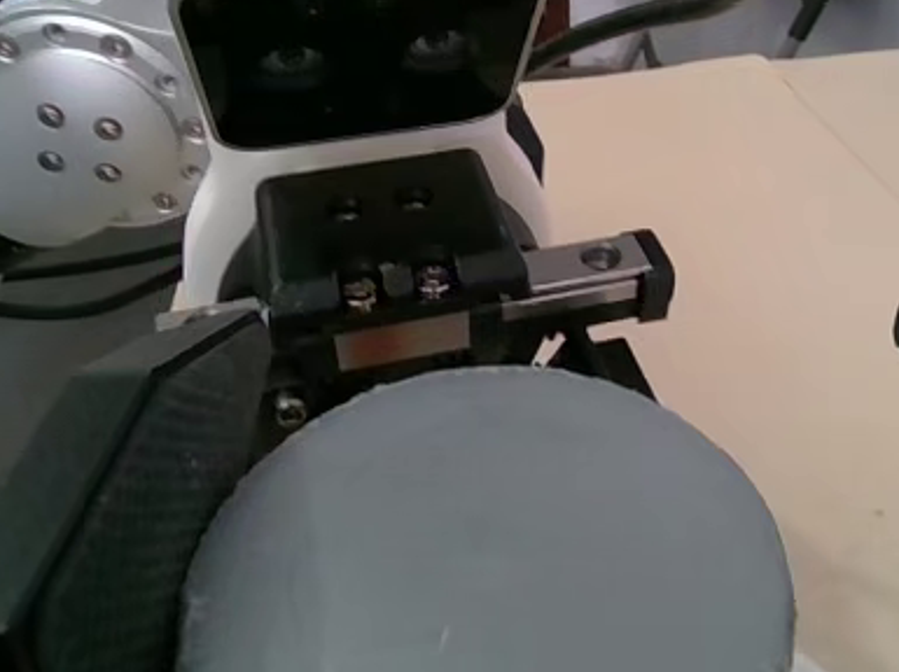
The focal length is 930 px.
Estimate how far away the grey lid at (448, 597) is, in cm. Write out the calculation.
True span ≈ 4.8 cm
Edges: (187, 597), (790, 597)
Apparent span = 790 - 187 = 603 px
Depth = focal length · true span / apparent span = 930 · 4.8 / 603 = 7.4 cm
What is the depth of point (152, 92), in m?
0.193
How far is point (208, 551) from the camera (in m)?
0.075
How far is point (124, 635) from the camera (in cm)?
6.3
